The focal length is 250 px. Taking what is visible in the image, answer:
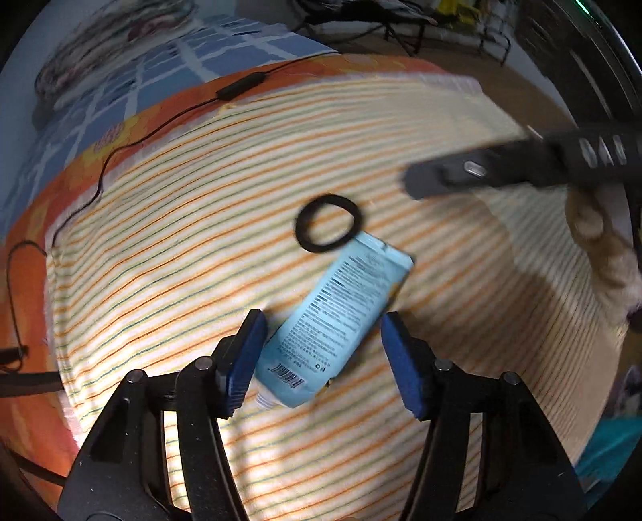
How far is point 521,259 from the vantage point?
5.83 inches

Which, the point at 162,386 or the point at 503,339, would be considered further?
the point at 503,339

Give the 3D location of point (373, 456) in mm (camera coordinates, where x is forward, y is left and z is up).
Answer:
(93, -27, -104)

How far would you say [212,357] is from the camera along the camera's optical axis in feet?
0.245

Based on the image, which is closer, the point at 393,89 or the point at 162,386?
the point at 162,386

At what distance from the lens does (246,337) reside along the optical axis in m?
0.090

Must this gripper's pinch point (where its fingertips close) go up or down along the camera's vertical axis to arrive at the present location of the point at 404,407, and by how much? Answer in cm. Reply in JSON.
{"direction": "down", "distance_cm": 4.5}

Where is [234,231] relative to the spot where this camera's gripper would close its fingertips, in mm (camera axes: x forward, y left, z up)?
(10, 52, 48)

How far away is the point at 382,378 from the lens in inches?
4.41

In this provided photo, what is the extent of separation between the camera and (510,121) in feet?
0.852

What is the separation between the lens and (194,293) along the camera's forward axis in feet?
0.406

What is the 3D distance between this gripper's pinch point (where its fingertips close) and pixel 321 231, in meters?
0.050

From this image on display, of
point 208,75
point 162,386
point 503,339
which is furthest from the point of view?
point 208,75

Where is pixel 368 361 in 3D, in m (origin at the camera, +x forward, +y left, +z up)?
(0.115, -0.023, -0.055)

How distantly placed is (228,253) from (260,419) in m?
0.092

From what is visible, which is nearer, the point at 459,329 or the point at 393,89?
the point at 459,329

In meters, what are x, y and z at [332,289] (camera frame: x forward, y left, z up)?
(0.124, -0.005, -0.018)

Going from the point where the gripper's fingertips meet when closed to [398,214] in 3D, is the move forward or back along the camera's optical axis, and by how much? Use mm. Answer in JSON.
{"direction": "forward", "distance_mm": 23}

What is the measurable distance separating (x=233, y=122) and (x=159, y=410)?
0.202 metres

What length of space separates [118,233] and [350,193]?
17.1 cm

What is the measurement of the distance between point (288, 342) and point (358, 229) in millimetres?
75

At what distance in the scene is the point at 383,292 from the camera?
0.126 m

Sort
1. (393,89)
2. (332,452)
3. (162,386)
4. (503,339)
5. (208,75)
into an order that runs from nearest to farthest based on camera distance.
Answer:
(162,386)
(332,452)
(503,339)
(393,89)
(208,75)

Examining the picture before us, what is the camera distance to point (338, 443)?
9.6cm

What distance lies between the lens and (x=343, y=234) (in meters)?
0.144

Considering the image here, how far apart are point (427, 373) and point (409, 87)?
11.92 inches

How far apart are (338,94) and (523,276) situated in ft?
0.756
